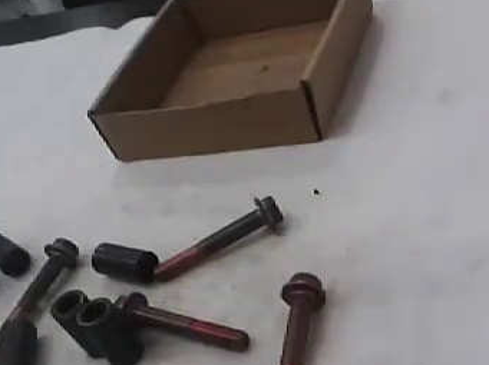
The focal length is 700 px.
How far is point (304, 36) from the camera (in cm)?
50.8
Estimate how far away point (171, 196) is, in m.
0.414
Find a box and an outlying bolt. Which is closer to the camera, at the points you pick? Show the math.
Box: at (243, 65), depth ~ 50.4 cm
Outlying bolt: at (306, 297), depth ~ 31.3 cm
Comparison: 31.3 < 50.4
Closer: outlying bolt
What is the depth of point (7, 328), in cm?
35.4
